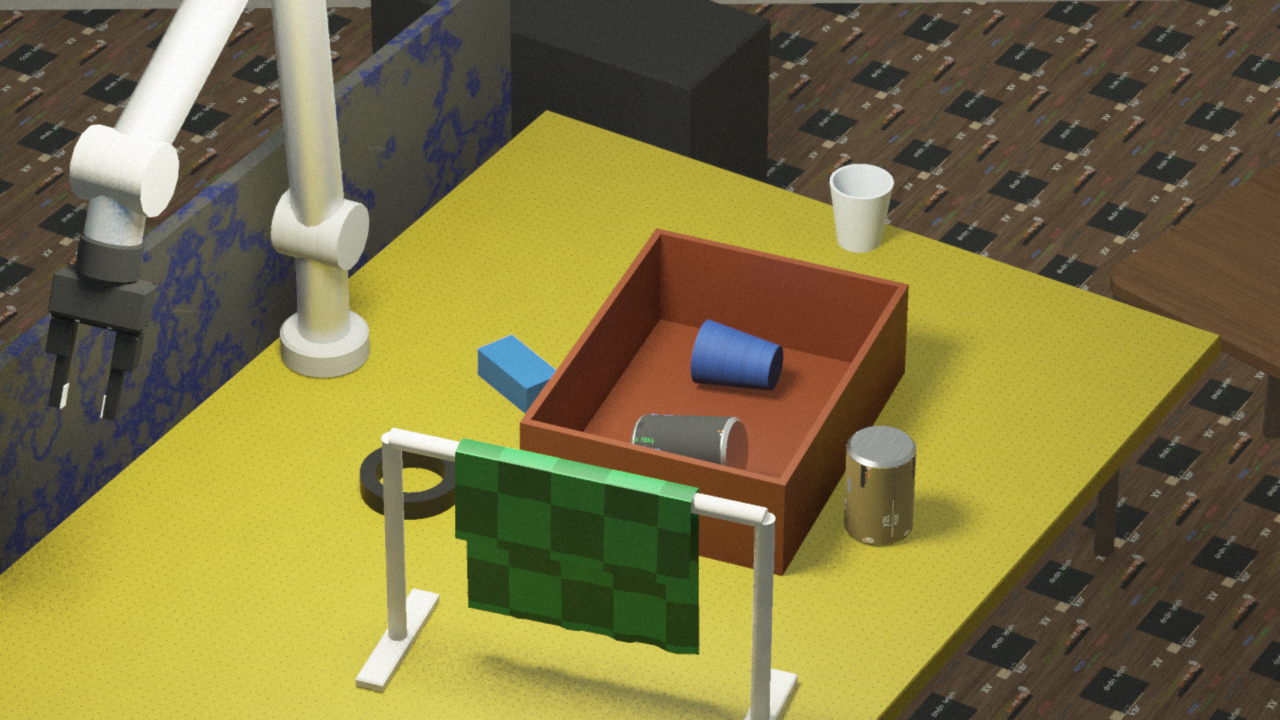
I'd like to know the distance between the cup at [735, 359] and the spot at pixel [801, 294]. Measure in feet.
Answer:
That's roughly 0.4 feet.
I'd like to know the distance between the spot at pixel [123, 251] and the can at [879, 485]. Measure in feet.
Answer:
That's roughly 2.8 feet.
I'd like to know the distance between the spot at pixel [389, 621] and the block at [514, 371]. Measure in feet.
Answer:
That's roughly 1.5 feet.
I'd like to know the distance between the spot at pixel [701, 482] and the spot at pixel [647, 386]. Measure in feet.
Answer:
That's roughly 1.1 feet.
I'd like to know the distance between the spot at pixel [555, 413] and the spot at pixel [401, 614]. Measure in feet.
Answer:
That's roughly 1.1 feet.
What distance separates the spot at pixel [123, 251] from the camera? Measure in feet.
Answer:
Roughly 15.7 feet from the viewpoint.
